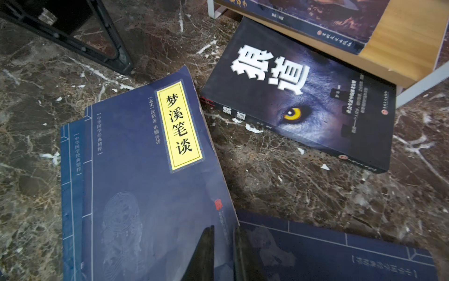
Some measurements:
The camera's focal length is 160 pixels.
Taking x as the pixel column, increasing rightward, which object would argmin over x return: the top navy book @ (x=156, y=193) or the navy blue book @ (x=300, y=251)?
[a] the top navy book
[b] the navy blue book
[a]

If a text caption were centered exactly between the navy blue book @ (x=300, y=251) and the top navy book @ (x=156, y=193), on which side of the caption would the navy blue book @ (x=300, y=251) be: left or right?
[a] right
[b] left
[a]

